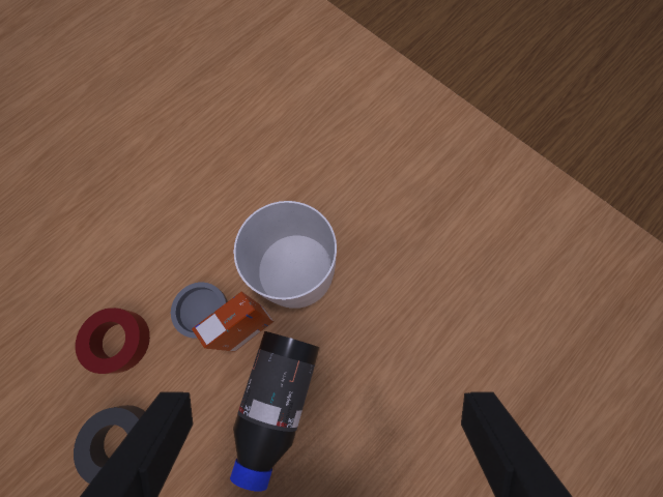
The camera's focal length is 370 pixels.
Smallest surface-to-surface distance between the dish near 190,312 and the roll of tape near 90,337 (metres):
0.026 m
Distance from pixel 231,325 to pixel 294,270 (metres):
0.106 m
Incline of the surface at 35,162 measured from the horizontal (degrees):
0 deg
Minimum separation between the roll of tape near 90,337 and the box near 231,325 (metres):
0.071 m
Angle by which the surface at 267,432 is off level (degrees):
14 deg
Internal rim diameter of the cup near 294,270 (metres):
0.078 m
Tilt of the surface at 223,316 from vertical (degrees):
90 deg
